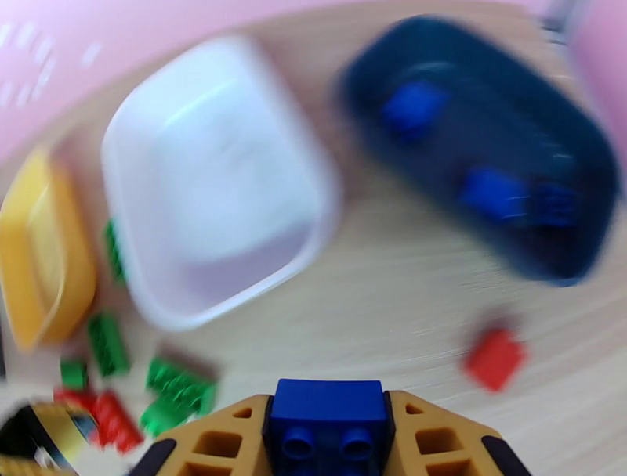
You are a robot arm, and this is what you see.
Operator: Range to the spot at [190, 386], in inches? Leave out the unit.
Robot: 9.5
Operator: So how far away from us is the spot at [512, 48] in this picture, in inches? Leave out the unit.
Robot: 11.2
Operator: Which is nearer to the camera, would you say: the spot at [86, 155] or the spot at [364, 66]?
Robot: spot at [364, 66]
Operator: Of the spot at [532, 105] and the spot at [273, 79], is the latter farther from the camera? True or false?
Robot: true
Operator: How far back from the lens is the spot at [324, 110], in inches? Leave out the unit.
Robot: 11.6
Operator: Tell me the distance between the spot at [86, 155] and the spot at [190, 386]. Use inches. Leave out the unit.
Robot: 13.2
